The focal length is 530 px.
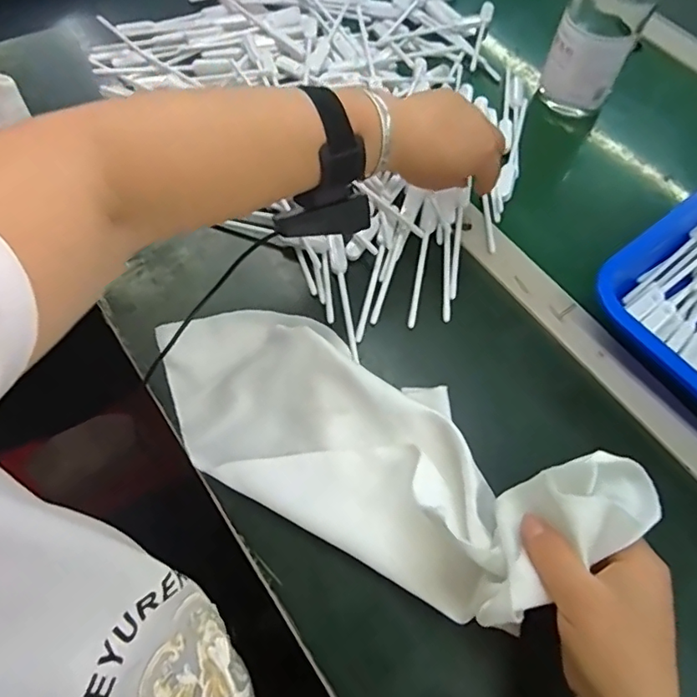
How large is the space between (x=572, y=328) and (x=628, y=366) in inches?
2.11

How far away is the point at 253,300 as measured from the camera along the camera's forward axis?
0.47 metres

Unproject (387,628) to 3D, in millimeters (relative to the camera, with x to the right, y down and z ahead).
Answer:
(25, 181, 342)

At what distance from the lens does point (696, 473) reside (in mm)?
389

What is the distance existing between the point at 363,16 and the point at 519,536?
0.58 meters

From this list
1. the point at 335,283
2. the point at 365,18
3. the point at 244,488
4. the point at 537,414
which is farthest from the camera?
the point at 365,18

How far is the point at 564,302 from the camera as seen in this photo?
46.1 centimetres

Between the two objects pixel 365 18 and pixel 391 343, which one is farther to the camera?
pixel 365 18

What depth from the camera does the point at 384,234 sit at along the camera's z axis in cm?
47.9

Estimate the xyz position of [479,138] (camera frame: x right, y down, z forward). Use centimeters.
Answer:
(9.8, -15.7, 39.5)

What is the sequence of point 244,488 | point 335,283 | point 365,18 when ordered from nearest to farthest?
point 244,488 → point 335,283 → point 365,18

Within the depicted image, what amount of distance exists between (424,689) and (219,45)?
63.8cm

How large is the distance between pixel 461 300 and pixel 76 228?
304 mm

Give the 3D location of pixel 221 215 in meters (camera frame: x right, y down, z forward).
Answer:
(-0.080, -0.085, 0.337)

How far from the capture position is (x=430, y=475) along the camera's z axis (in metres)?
0.34

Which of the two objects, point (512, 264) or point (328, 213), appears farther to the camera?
point (512, 264)

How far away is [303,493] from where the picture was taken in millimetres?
360

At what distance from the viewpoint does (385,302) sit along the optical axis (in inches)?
17.84

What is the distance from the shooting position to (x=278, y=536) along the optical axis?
1.187 ft

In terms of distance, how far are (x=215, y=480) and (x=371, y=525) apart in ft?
0.38

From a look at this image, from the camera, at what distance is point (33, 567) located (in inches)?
8.11

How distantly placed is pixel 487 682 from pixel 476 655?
0.01 meters

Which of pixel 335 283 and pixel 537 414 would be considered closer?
pixel 537 414
